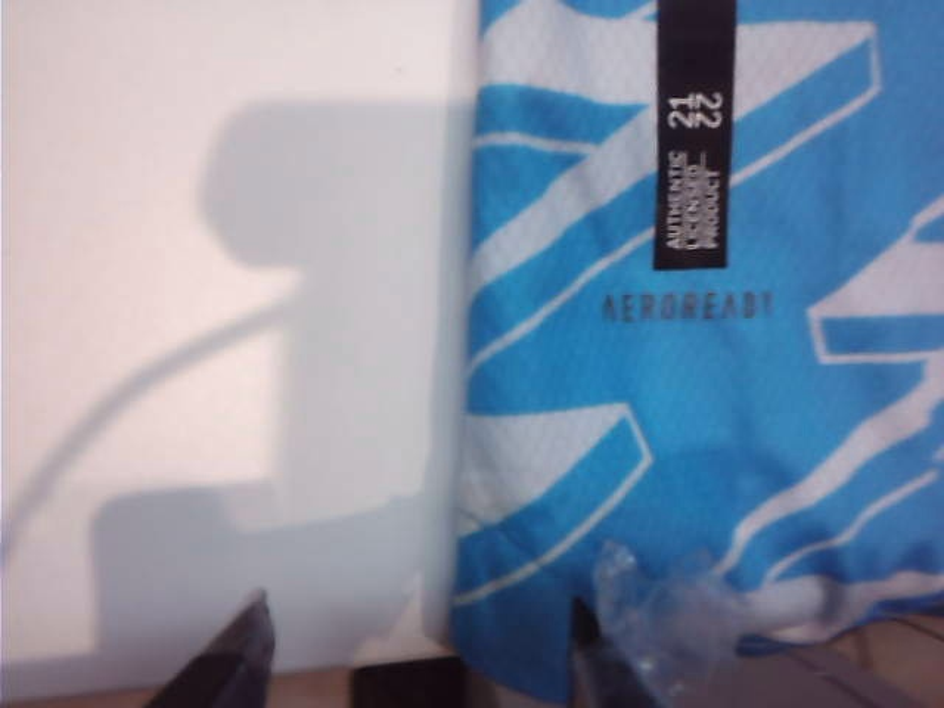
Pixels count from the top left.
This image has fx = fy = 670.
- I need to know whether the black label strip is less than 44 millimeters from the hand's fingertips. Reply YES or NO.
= NO
